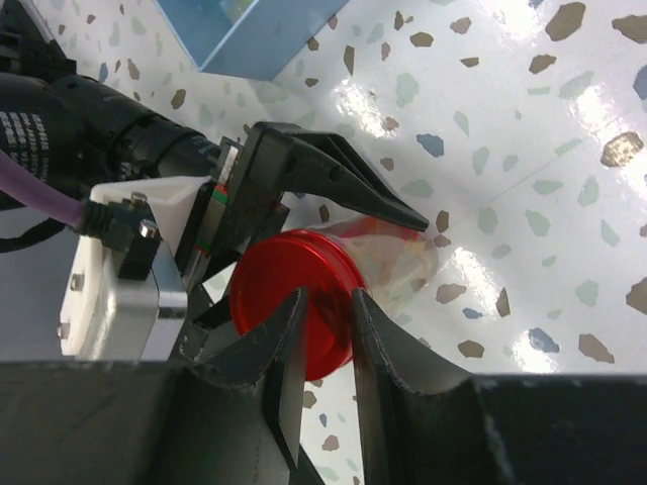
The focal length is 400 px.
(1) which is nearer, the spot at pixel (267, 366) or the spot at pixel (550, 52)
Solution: the spot at pixel (267, 366)
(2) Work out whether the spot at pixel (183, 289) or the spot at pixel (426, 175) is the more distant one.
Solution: the spot at pixel (426, 175)
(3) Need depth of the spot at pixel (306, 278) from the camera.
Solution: 15.7 centimetres
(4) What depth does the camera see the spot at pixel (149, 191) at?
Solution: 14.6 centimetres
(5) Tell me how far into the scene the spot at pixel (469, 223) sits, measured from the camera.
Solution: 24.2 centimetres
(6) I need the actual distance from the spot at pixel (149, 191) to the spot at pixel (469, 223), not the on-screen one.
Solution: 17.9 centimetres
